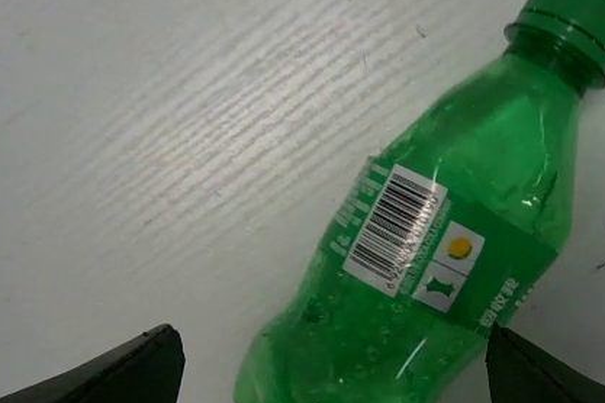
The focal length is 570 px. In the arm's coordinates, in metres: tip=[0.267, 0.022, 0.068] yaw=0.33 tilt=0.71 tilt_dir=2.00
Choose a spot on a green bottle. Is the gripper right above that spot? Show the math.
Green bottle: pixel (453, 219)
Where the gripper would land: (334, 341)
Offset right in the image: about 0.030 m
Offset up in the image: about 0.032 m
Image right, in the arm's axes = (cos(yaw), sin(yaw)) = (cos(0.33), sin(0.33)) = (0.946, 0.324)
Image up, in the arm's axes = (-sin(yaw), cos(yaw)) = (-0.324, 0.946)
Move = offset right * image right + offset up * image up = 0.030 * (0.946, 0.324) + 0.032 * (-0.324, 0.946) = (0.018, 0.040) m
Goal = tip + move = (0.267, 0.022) + (0.018, 0.040) = (0.285, 0.062) m
Distance to move = sqrt(0.018^2 + 0.040^2) = 0.044 m
Lined up (within 0.02 m)? 0.044 >= 0.02, so no
